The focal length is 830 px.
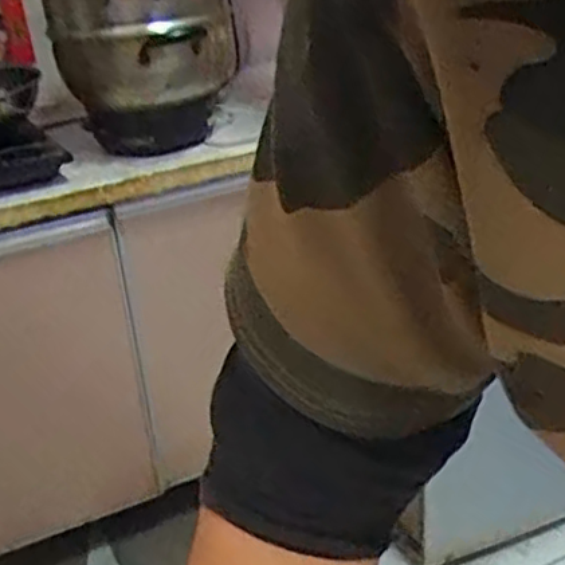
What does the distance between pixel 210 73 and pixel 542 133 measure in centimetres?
122.9

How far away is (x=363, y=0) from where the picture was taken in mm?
211

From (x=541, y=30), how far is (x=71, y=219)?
3.876ft

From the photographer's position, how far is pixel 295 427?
13.61 inches

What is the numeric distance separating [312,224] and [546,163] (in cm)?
8.2

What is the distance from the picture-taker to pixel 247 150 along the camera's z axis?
1.491 m

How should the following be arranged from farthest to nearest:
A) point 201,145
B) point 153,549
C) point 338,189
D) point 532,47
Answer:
point 153,549 > point 201,145 > point 338,189 > point 532,47

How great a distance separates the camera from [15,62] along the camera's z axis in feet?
5.025

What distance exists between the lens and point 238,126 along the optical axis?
1496 millimetres

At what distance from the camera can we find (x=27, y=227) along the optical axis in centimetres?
128.1

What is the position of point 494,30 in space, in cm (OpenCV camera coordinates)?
(4.9, -5.9, 19.4)

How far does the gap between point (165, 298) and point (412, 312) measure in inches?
48.29

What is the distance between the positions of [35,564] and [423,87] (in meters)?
1.424

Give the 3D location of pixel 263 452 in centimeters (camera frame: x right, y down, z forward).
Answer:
(-0.8, 7.1, 34.5)

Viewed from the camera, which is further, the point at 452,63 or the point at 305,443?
the point at 305,443

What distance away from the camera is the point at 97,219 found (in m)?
1.327

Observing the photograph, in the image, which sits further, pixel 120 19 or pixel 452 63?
pixel 120 19

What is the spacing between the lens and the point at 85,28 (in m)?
1.332

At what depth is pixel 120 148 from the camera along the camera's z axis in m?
1.312

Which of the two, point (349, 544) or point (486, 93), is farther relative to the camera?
point (349, 544)

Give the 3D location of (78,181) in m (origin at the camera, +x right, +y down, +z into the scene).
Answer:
(-0.314, -0.155, 1.290)

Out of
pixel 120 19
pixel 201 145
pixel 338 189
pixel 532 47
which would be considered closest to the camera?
pixel 532 47

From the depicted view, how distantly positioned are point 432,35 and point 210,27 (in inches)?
46.28
